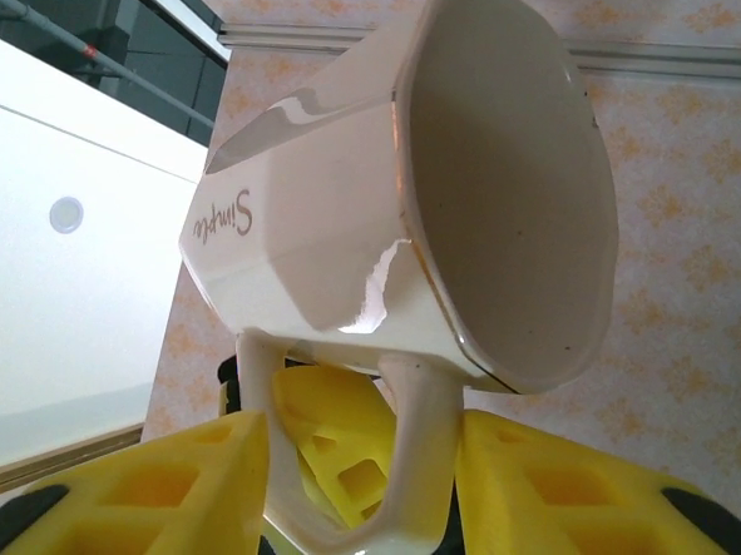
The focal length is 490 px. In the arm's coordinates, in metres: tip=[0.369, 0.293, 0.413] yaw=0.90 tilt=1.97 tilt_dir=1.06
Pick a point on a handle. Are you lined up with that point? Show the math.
Handle: at (408, 524)
Where the gripper would land if it went straight down: (404, 449)
Error right in the picture ≈ -0.010 m
Error up in the picture ≈ 0.008 m (measured parallel to the ground, though from here the point appears below the landing spot)
Picture right, in the arm's axes = (cos(yaw), sin(yaw)) = (cos(0.90), sin(0.90)) = (0.622, 0.783)
Picture up, in the arm's axes = (-sin(yaw), cos(yaw)) = (-0.783, 0.622)
Move = error right × picture right + error up × picture up = -0.010 × (0.622, 0.783) + 0.008 × (-0.783, 0.622) = (-0.012, -0.003) m
Goal = tip + move = (0.369, 0.293) + (-0.012, -0.003) = (0.357, 0.290) m
Length of the move = √((-0.012)² + (-0.003)²) = 0.012 m
Lined up (within 0.02 m)? 0.012 < 0.02, so yes
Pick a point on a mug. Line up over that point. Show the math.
Mug: at (408, 223)
Where the gripper would land if it went straight down: (404, 449)
Error right in the picture ≈ 0.015 m
Error up in the picture ≈ -0.039 m (measured parallel to the ground, though from here the point appears above the landing spot)
Picture right, in the arm's axes = (cos(yaw), sin(yaw)) = (cos(0.90), sin(0.90)) = (0.622, 0.783)
Picture up, in the arm's axes = (-sin(yaw), cos(yaw)) = (-0.783, 0.622)
Move = error right × picture right + error up × picture up = 0.015 × (0.622, 0.783) + (-0.039) × (-0.783, 0.622) = (0.040, -0.013) m
Goal = tip + move = (0.369, 0.293) + (0.040, -0.013) = (0.409, 0.280) m
Length of the move = √(0.040² + (-0.013)²) = 0.042 m
Lined up already (within 0.02 m)? 0.042 ≥ 0.02, so no
